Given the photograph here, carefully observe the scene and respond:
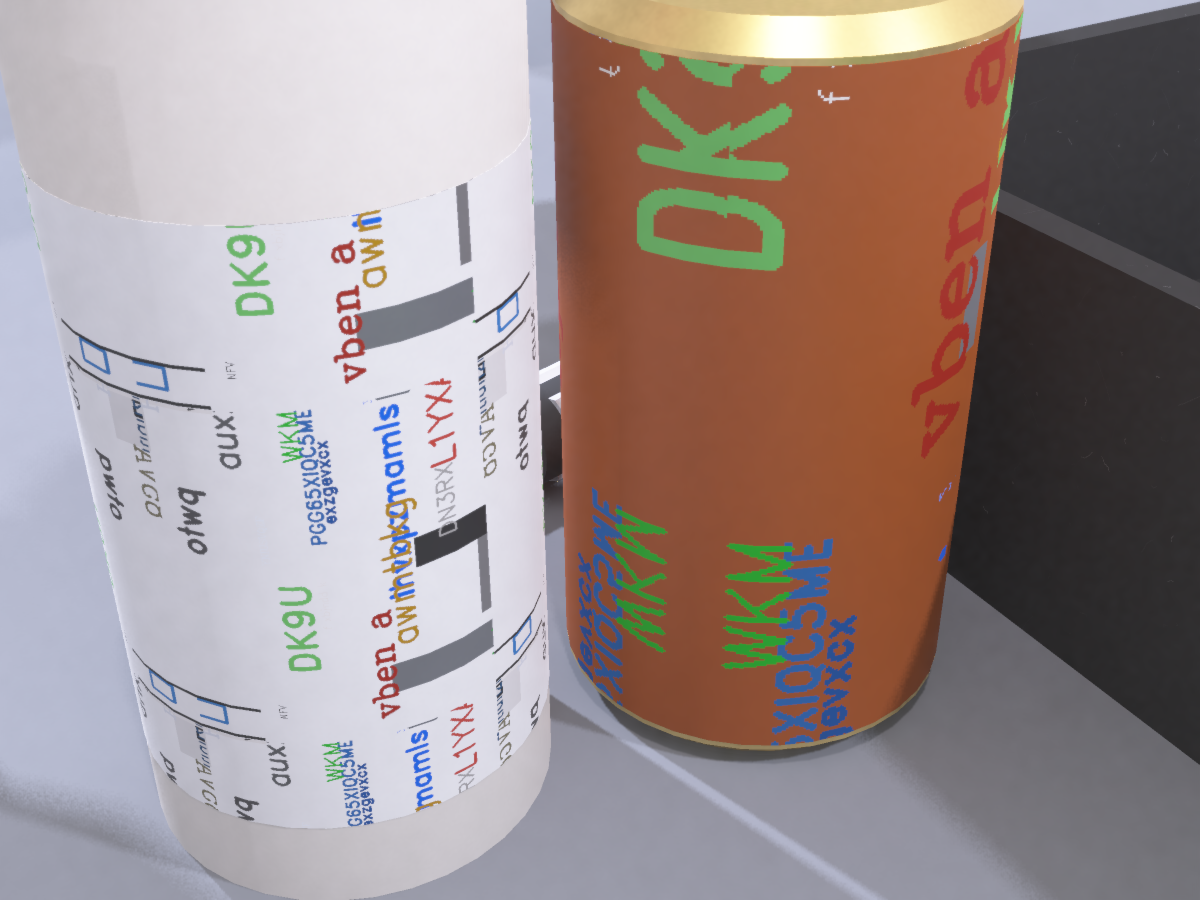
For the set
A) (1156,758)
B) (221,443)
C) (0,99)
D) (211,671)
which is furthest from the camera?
(0,99)

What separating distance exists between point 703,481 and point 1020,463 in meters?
0.074

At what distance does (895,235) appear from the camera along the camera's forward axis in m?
0.205

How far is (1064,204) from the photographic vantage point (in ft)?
1.179

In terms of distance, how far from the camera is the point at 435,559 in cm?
20.3

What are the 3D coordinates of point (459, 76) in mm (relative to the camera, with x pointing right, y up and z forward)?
(-16, 43, 175)

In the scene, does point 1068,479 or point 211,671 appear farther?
point 1068,479

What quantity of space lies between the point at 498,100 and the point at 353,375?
37mm

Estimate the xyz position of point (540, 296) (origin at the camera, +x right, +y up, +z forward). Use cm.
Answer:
(-1.6, 4.0, 40.1)

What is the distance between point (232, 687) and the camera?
0.684 ft

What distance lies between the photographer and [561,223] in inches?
8.97

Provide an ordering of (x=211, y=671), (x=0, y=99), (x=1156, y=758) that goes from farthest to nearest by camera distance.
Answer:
(x=0, y=99) → (x=1156, y=758) → (x=211, y=671)

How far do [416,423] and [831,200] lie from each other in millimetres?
61

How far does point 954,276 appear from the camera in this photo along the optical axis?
216 mm

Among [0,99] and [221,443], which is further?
[0,99]

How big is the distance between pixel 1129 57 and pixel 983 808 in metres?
0.188

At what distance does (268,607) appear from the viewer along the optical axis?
0.200 meters

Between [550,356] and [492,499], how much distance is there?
168mm

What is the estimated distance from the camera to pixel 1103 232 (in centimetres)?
37.1

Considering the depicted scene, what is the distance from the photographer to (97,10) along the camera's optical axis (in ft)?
0.538

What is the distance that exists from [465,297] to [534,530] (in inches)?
1.82

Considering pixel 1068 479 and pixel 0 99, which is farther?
pixel 0 99

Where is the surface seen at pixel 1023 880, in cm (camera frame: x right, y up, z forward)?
(6.4, -6.5, 23.1)
